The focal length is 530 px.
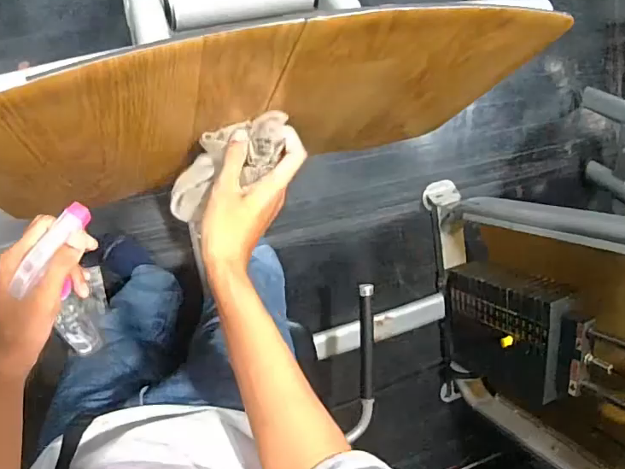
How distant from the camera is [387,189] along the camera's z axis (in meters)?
1.408

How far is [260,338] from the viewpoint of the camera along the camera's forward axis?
0.438m

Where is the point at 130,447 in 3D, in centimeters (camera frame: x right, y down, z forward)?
(-15.5, 19.9, 43.2)

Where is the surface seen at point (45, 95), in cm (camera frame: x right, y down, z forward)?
(-16.8, -8.9, 29.4)

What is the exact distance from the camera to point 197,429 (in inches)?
18.38

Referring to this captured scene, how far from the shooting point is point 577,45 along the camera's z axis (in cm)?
151.3

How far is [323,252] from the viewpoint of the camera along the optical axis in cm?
141.7

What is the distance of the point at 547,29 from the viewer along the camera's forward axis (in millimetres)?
434

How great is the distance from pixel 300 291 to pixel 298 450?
1.065 m

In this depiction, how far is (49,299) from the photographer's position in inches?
13.77

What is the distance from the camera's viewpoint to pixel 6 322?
0.342 m

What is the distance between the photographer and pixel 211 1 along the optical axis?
1.449 feet

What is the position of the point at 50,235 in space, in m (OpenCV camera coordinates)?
(-0.195, 0.003, 0.359)
